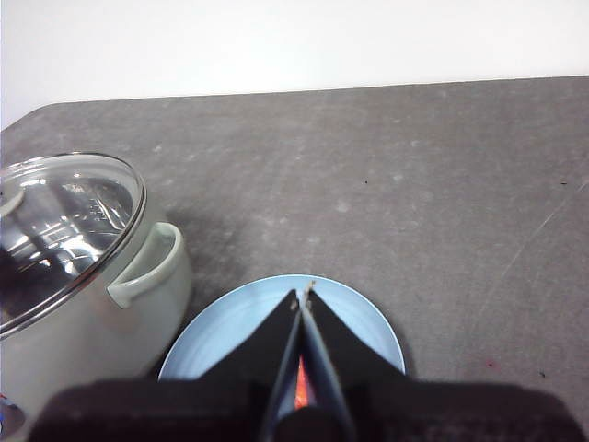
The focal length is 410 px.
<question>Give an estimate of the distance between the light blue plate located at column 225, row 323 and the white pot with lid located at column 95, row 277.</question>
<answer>~0.140 meters</answer>
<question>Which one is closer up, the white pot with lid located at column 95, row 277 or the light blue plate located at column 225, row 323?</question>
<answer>The white pot with lid</answer>
